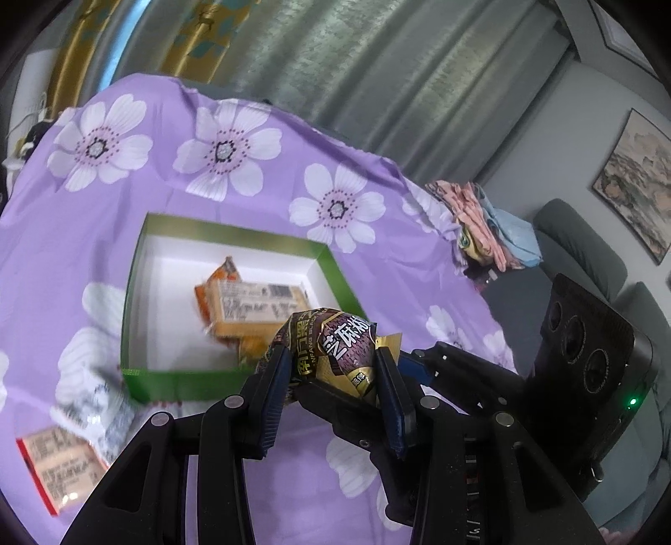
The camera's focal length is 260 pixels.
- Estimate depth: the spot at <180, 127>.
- 37cm.
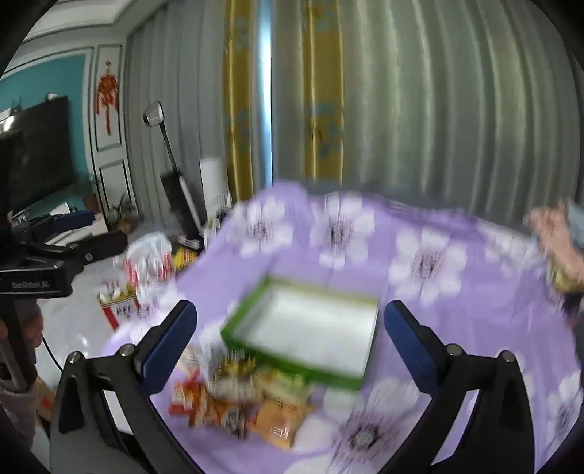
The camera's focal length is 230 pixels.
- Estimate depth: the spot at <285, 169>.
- 118cm.
